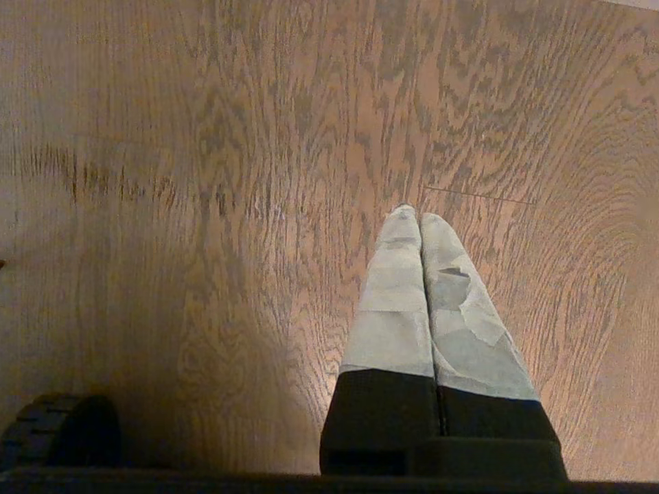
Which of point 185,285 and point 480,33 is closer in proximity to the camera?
point 480,33

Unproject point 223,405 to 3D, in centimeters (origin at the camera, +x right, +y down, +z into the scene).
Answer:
(-13.6, 20.5, 58.6)

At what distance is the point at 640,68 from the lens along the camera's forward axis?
1.499 feet

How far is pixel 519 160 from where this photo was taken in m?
0.489

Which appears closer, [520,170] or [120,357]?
[520,170]

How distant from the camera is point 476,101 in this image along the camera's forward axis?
0.478 meters

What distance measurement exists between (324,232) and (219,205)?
126mm

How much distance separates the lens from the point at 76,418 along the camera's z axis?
20.82 inches

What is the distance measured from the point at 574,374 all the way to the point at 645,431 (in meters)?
0.142

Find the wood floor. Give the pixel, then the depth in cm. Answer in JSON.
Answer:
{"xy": [209, 171], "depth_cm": 52.0}

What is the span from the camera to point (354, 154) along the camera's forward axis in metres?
0.502

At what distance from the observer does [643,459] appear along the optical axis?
0.566 m

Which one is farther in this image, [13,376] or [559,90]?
[13,376]

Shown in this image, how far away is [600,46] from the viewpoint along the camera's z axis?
455 millimetres

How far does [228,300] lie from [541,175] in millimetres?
402

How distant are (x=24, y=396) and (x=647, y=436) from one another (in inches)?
32.68

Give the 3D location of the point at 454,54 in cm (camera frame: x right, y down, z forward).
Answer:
(13.6, -21.0, 46.9)

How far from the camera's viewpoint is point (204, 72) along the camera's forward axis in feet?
1.627
